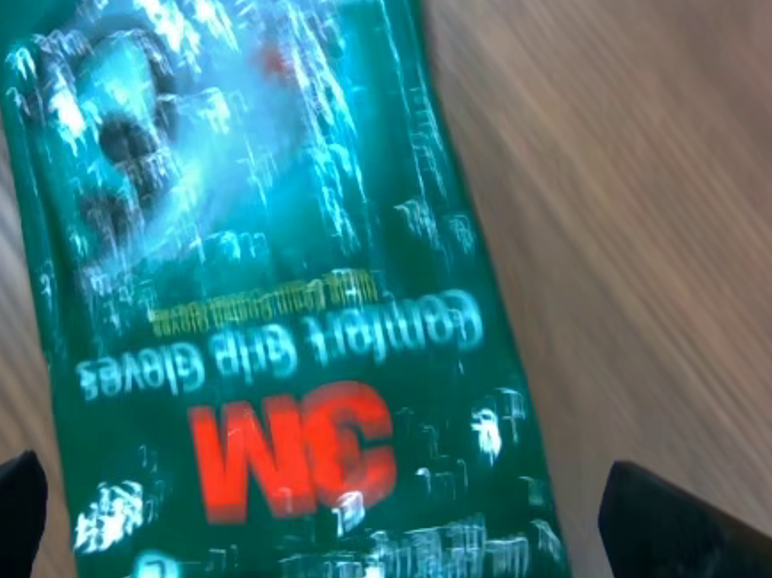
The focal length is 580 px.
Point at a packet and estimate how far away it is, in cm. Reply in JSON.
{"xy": [299, 427], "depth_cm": 15.9}
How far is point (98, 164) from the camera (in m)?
0.163
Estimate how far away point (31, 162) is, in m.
0.168
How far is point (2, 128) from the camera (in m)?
0.187
